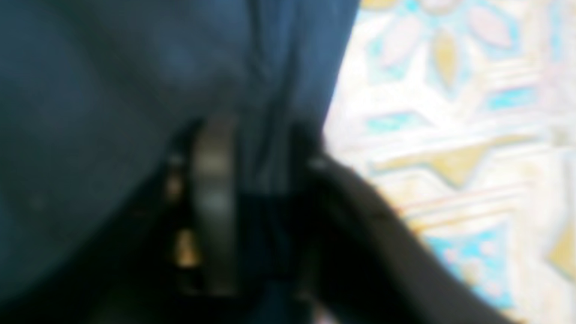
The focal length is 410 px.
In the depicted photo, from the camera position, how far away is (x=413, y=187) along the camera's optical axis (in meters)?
0.125

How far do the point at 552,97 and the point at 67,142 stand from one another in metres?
0.143

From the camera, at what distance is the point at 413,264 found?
2.73 inches

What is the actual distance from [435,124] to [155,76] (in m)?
0.081

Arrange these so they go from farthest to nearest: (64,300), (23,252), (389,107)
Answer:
(389,107) > (23,252) > (64,300)

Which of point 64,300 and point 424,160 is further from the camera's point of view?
point 424,160

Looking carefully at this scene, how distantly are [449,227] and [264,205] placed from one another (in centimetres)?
6.0

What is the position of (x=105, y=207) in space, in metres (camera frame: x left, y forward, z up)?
(0.046, 0.100, -0.012)

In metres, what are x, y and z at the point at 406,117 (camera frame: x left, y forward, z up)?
(-0.034, 0.124, 0.013)

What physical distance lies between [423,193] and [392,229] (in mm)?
52

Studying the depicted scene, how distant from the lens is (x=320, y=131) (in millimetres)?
108

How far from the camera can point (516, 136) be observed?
0.132 meters

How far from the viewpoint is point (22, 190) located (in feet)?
0.320

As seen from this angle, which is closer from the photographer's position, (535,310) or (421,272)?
(421,272)

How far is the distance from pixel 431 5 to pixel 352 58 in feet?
0.102

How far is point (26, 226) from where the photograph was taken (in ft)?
0.317

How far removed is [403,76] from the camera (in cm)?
12.4

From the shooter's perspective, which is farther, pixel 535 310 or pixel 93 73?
pixel 535 310

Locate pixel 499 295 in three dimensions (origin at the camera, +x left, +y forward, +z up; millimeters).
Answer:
(-65, 131, -41)

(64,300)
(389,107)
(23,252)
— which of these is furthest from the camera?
(389,107)

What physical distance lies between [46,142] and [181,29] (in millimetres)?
45

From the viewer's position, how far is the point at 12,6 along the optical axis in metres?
0.099

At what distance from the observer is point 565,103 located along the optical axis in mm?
136
